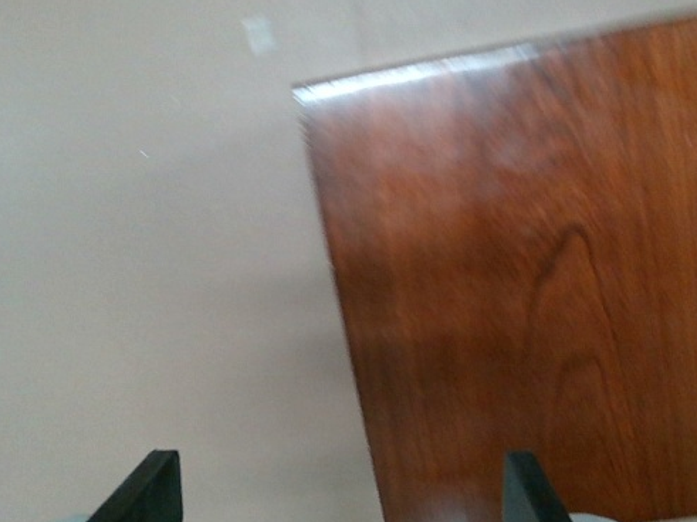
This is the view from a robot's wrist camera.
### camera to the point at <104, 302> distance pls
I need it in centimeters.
approx. 59.9 centimeters

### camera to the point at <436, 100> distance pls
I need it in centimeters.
approx. 32.7 centimeters

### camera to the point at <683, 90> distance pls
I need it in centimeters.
approx. 31.3 centimeters

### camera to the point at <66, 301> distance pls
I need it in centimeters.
approx. 60.3 centimeters

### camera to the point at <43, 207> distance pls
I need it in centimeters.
approx. 58.1 centimeters

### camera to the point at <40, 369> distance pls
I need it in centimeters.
approx. 62.4 centimeters

